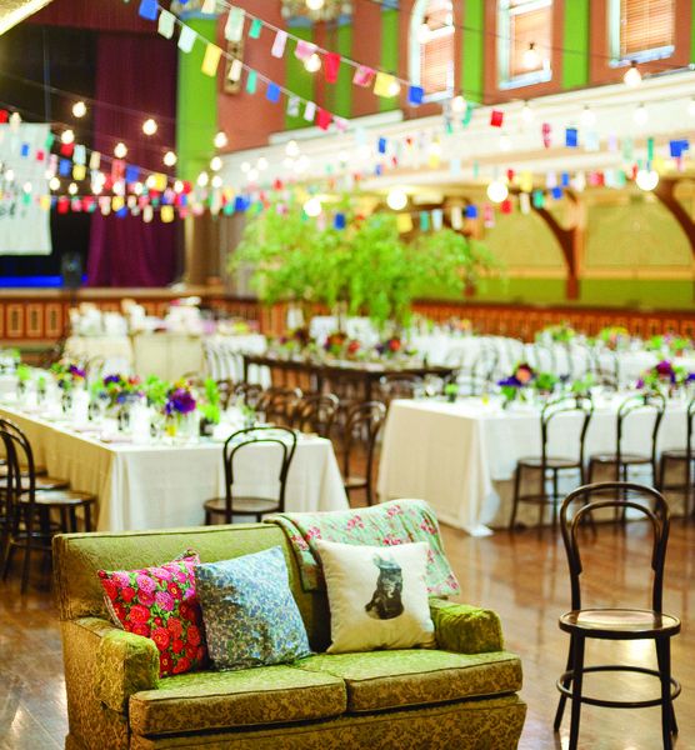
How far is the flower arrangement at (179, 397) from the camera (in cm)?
693.4
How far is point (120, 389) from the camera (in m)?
7.559
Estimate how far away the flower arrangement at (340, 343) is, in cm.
1235.9
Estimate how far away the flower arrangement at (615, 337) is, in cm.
1377.3
